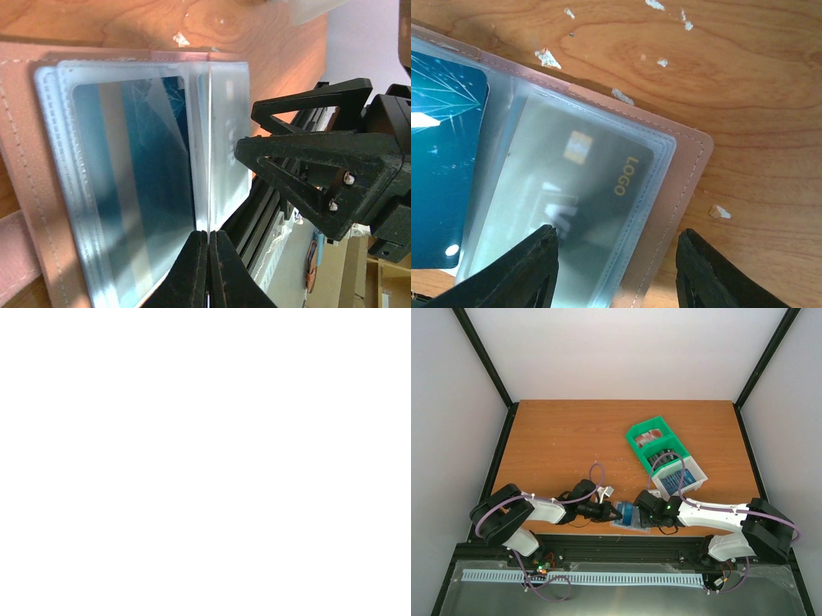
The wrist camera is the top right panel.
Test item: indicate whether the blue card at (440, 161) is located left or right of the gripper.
left
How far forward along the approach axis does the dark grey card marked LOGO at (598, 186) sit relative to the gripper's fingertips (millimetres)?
15
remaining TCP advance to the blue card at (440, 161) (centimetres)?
1.0
